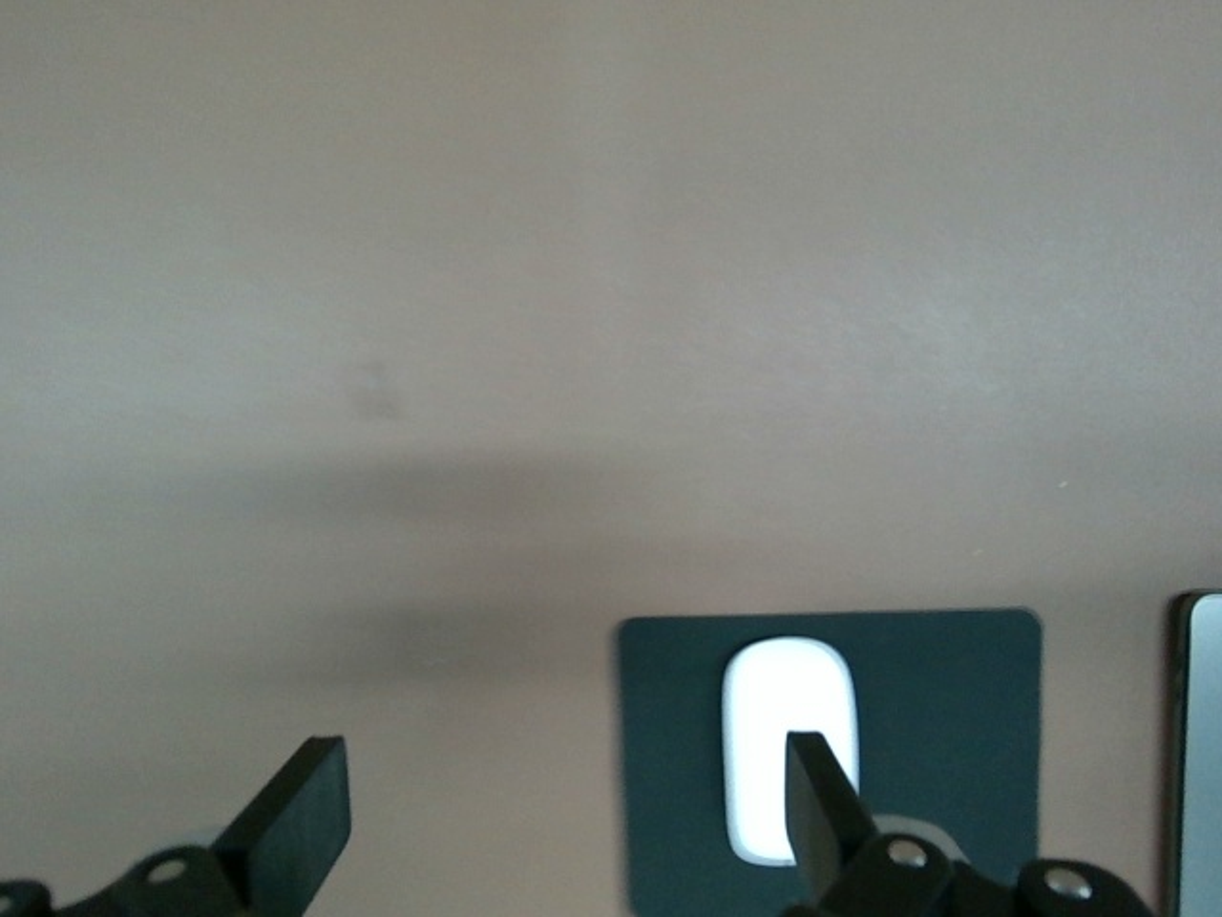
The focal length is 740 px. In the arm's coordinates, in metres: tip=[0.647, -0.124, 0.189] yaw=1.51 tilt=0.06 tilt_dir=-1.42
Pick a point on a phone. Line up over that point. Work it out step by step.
Phone: pixel (1194, 883)
Spot straight below the gripper: (620, 554)
Offset right in the image: about 0.274 m
Offset up in the image: about -0.161 m
Image right, in the arm's axes = (cos(yaw), sin(yaw)) = (cos(1.51), sin(1.51)) = (0.061, 0.998)
Image up, in the arm's axes = (-sin(yaw), cos(yaw)) = (-0.998, 0.061)
Move = offset right * image right + offset up * image up = 0.274 * (0.061, 0.998) + (-0.161) * (-0.998, 0.061) = (0.177, 0.264) m
Goal = tip + move = (0.647, -0.124) + (0.177, 0.264) = (0.824, 0.140) m
Distance to move = sqrt(0.177^2 + 0.264^2) = 0.318 m
Already lined up (within 0.02 m)? 0.318 >= 0.02, so no
